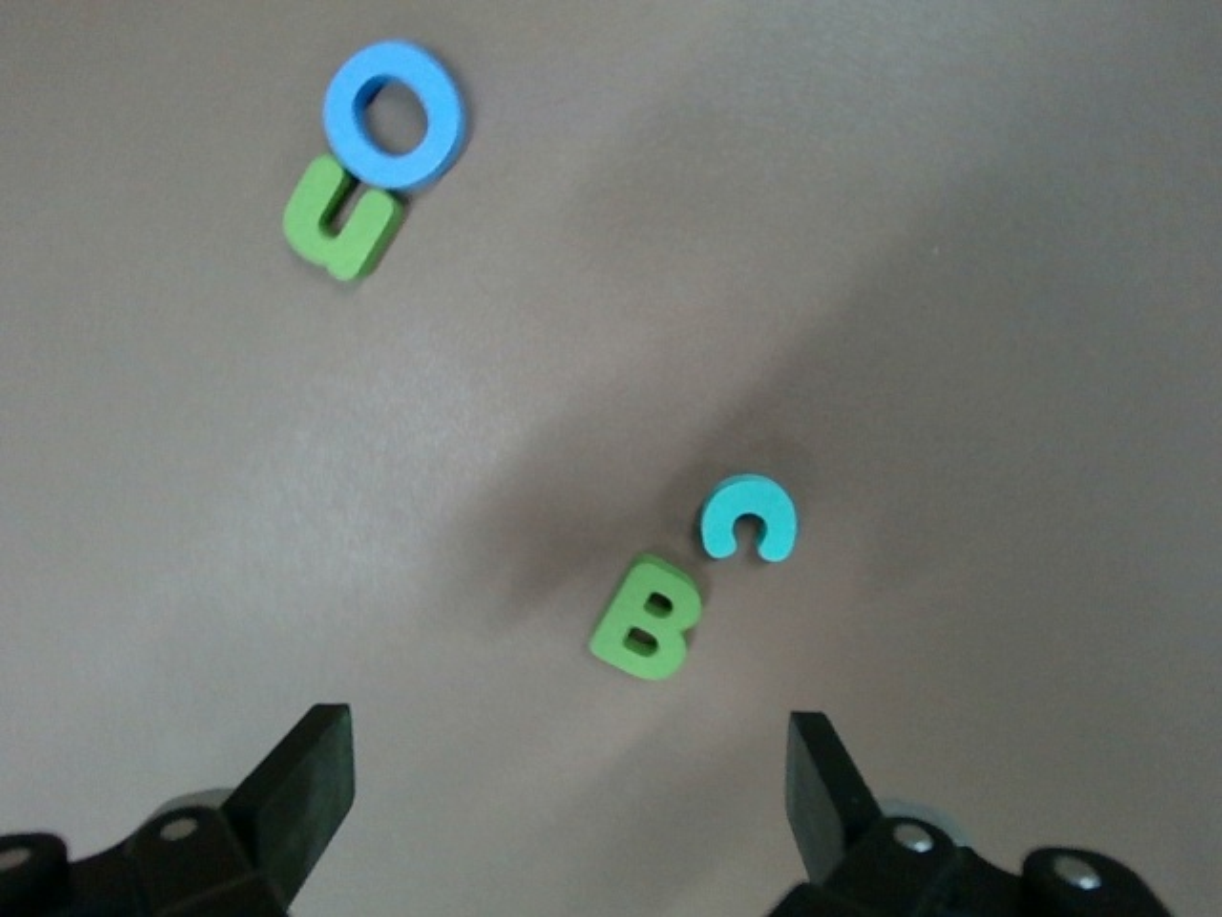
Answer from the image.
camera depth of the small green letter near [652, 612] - 20.0 cm
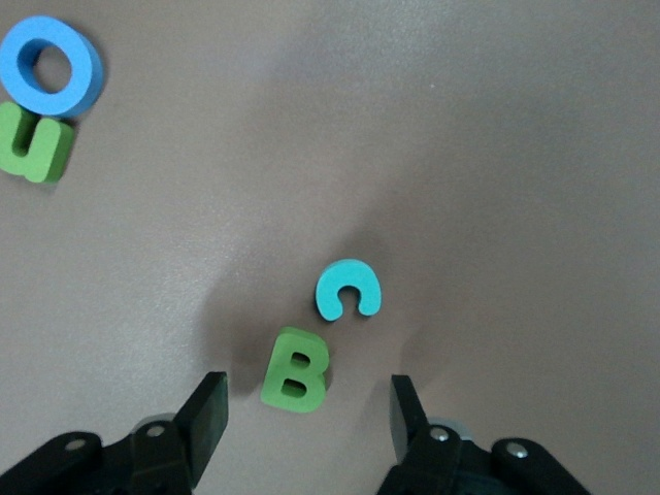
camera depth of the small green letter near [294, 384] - 16.2 cm
